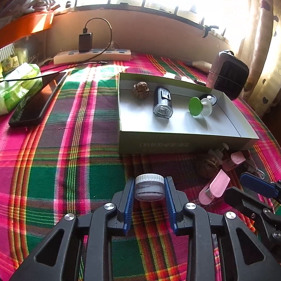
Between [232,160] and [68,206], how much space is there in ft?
0.64

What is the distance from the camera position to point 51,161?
0.409 ft

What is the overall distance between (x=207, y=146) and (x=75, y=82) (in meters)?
0.27

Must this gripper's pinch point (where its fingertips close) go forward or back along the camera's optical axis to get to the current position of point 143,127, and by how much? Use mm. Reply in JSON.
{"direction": "forward", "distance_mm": 50}

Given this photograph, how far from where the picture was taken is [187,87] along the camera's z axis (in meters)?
0.24

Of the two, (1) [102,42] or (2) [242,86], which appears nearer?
(2) [242,86]

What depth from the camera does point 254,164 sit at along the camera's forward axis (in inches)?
6.29

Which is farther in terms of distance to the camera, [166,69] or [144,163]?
[166,69]

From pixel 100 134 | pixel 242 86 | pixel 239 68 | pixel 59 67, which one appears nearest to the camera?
pixel 100 134

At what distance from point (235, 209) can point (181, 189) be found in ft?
0.27

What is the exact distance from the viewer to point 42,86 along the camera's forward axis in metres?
0.21

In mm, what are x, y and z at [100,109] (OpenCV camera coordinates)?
(-60, -47, 193)

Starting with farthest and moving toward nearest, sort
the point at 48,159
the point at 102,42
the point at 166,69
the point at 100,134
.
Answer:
the point at 102,42, the point at 166,69, the point at 100,134, the point at 48,159

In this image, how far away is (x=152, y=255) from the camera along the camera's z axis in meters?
0.08

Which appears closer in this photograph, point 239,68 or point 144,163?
point 144,163

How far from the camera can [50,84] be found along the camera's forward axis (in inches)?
8.37

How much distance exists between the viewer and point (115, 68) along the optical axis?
0.30m

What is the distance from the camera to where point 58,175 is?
118 millimetres

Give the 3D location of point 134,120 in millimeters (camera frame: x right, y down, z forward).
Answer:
(-8, -28, 185)

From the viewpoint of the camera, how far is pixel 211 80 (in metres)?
0.29

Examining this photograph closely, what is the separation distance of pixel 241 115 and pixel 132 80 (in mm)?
226

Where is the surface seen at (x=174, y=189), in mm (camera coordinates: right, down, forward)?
(26, 37, 95)

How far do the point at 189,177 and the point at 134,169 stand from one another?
6.5cm

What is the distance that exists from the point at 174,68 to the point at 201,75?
12.2 cm

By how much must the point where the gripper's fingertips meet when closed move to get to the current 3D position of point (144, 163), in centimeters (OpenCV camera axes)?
(-0.4, -1.6, 1.7)

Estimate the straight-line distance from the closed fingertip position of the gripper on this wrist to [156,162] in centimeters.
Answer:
2.7

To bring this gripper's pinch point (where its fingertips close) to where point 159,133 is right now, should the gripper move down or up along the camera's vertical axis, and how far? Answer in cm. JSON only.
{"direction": "up", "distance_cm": 4.8}
